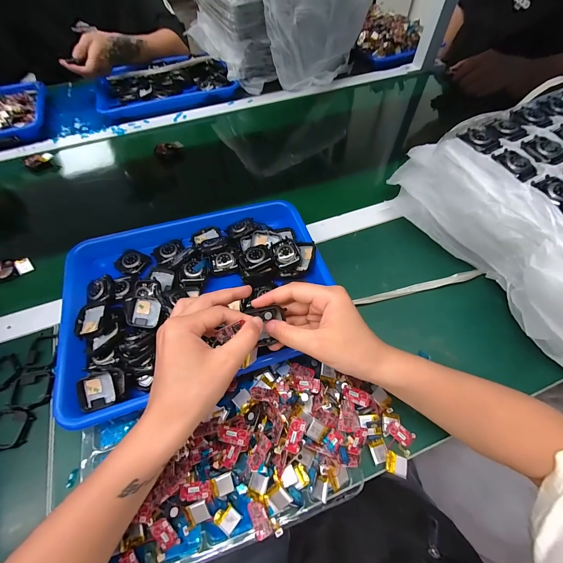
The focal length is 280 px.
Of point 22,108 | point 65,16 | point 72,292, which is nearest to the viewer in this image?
point 72,292

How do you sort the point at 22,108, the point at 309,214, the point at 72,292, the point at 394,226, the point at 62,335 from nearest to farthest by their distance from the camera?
1. the point at 62,335
2. the point at 72,292
3. the point at 394,226
4. the point at 22,108
5. the point at 309,214

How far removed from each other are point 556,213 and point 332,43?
2.007ft

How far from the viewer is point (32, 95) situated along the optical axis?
25.49 inches

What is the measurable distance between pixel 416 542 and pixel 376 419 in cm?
16.2

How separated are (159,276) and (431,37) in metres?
0.83

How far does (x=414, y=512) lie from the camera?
346mm

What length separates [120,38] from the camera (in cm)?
65.0

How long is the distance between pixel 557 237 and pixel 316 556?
1.455ft

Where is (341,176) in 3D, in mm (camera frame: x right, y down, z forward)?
(416, -723, 1911)

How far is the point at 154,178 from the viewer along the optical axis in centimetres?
120.5

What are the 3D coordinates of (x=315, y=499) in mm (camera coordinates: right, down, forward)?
(32, 208, 263)

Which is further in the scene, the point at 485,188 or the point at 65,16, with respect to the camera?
the point at 65,16

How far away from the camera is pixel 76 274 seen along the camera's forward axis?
0.36 m

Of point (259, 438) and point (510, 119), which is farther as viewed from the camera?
point (510, 119)

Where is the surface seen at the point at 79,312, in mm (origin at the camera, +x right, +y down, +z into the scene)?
(-246, 38, 338)

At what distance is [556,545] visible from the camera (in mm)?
208

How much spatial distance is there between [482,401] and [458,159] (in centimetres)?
26.9

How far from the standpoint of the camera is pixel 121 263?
0.38 meters

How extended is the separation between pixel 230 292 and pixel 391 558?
34.3cm

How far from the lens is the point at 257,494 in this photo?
260mm

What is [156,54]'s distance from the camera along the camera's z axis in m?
0.72

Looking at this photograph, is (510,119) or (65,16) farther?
(65,16)
